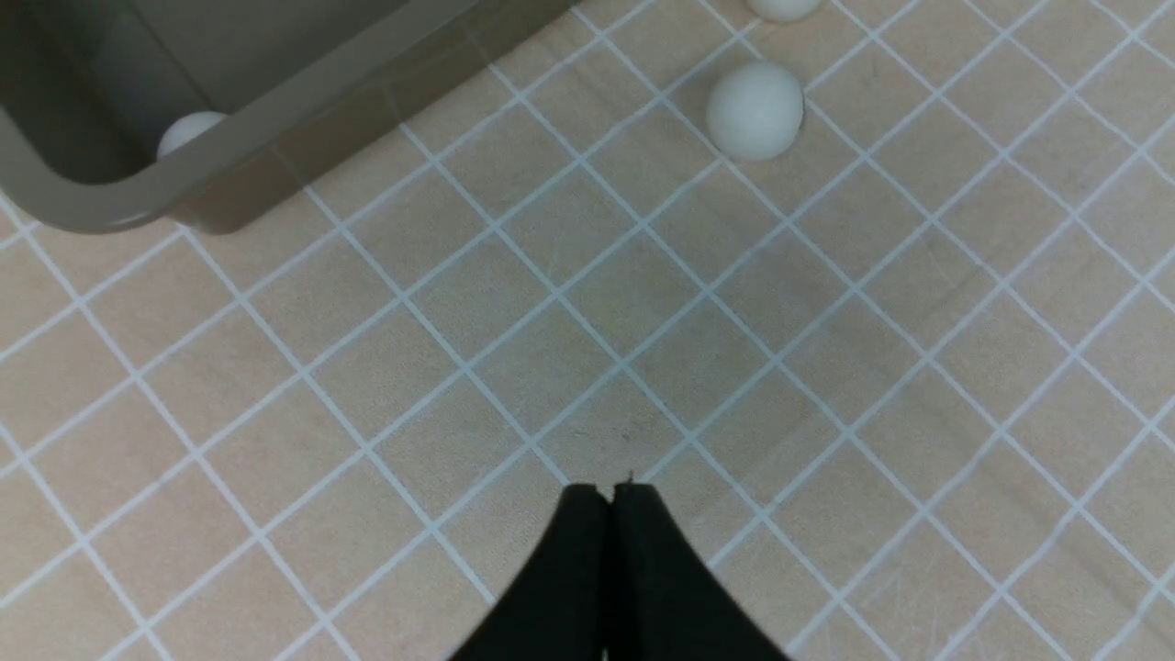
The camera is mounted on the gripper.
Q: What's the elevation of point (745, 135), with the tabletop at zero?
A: Its height is 27 millimeters.
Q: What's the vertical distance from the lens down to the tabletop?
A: It's 316 millimeters up.
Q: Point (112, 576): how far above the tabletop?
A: Its height is 0 millimeters.
